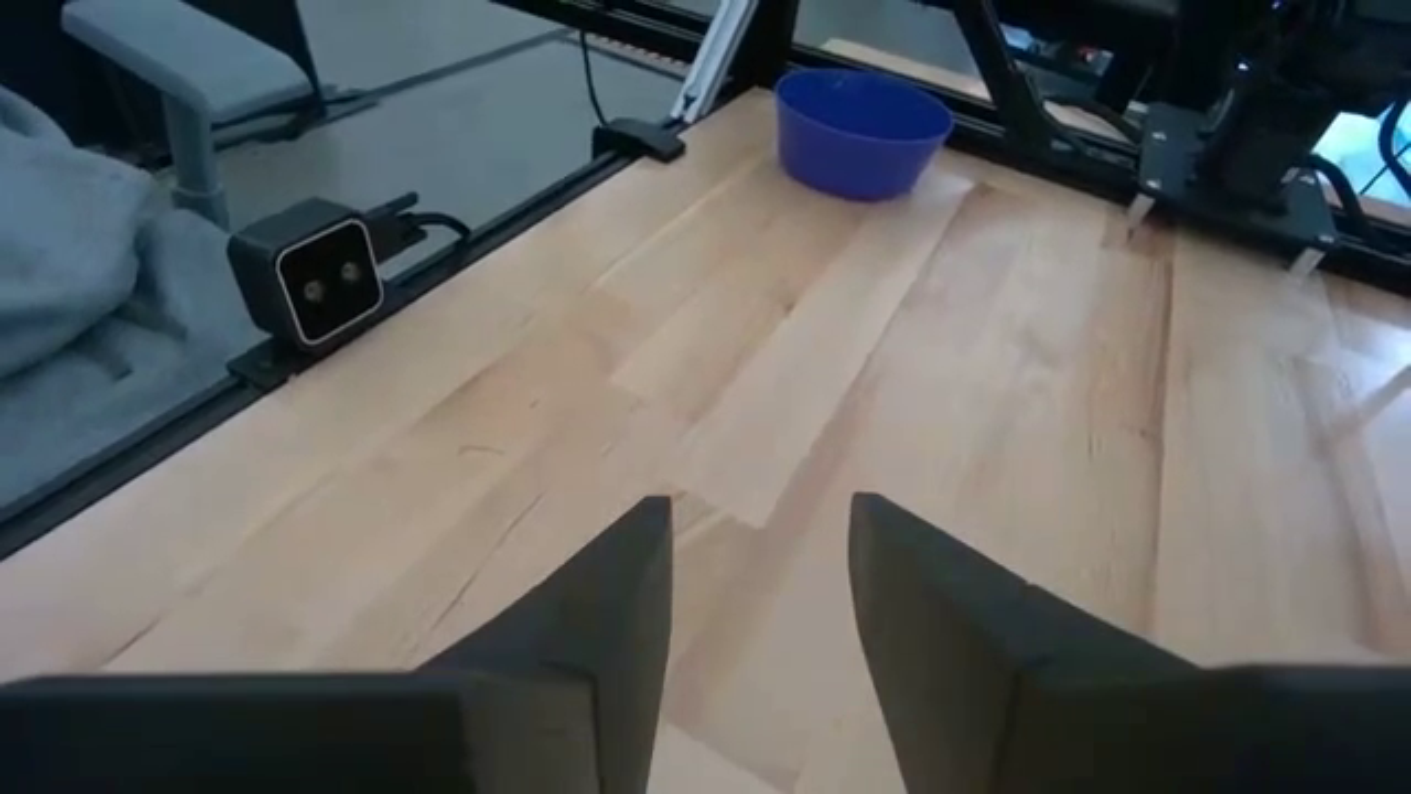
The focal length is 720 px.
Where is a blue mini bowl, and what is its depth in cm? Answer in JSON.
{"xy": [845, 166], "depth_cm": 45.4}
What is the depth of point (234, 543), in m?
0.24
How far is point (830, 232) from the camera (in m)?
0.44
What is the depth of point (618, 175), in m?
0.46
